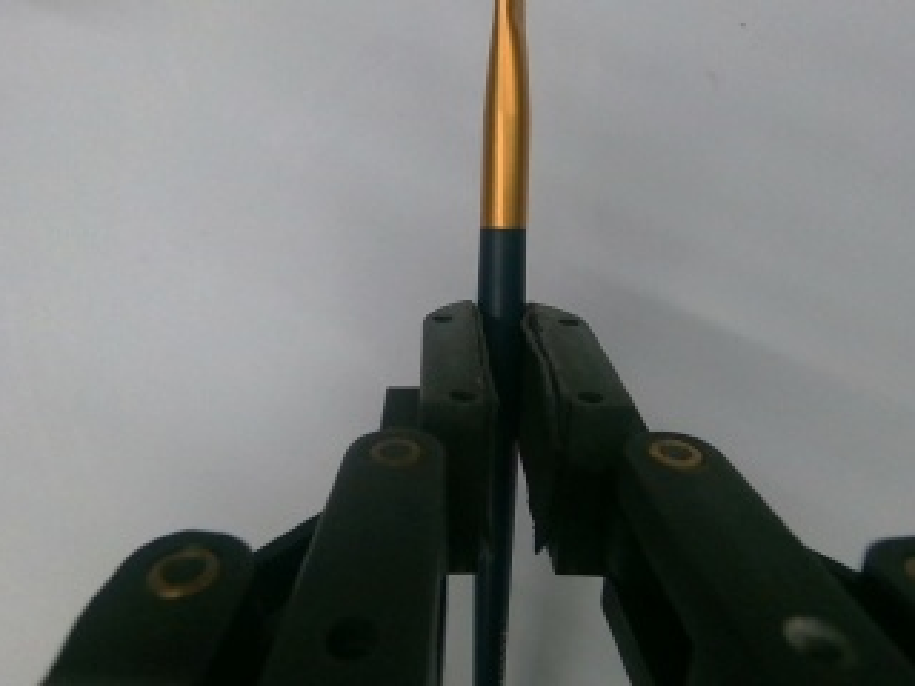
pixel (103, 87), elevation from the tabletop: 0.0 cm.
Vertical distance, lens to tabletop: 14.7 cm.
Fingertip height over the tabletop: 3.5 cm.
